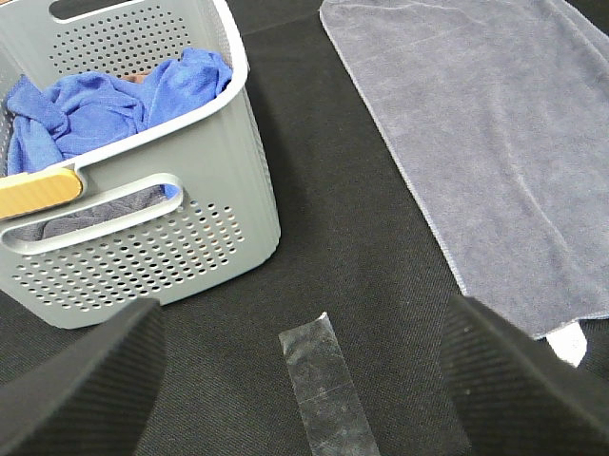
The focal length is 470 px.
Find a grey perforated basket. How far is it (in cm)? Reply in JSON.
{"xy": [189, 181], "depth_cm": 32.7}
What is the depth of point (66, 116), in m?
0.510
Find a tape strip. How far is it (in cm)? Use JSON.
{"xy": [324, 393], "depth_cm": 35.9}
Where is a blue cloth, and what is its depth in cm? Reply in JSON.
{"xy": [105, 99], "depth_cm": 52.8}
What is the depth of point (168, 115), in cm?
49.8
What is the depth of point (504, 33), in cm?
62.4
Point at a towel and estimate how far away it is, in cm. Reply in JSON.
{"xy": [495, 132], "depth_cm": 50.8}
